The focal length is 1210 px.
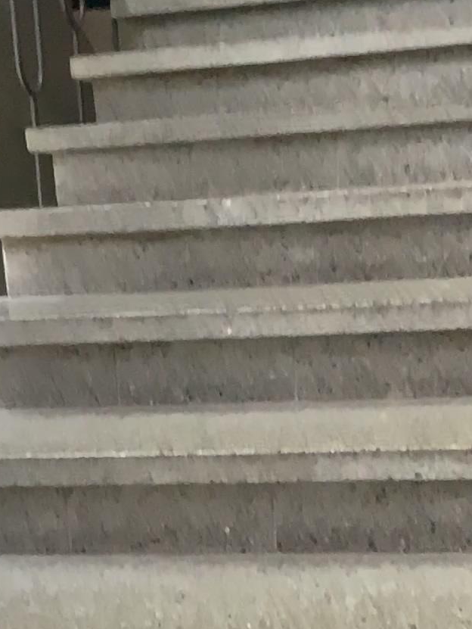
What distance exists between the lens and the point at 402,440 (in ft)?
5.49

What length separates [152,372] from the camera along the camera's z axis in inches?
79.9

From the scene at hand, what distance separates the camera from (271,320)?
1.94 meters

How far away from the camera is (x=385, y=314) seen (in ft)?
6.26

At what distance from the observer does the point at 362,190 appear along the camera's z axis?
7.56 feet

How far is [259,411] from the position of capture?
5.92 feet

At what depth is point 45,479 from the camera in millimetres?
1711

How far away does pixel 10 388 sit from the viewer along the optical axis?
2.07 m

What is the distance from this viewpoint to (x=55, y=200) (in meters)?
2.53
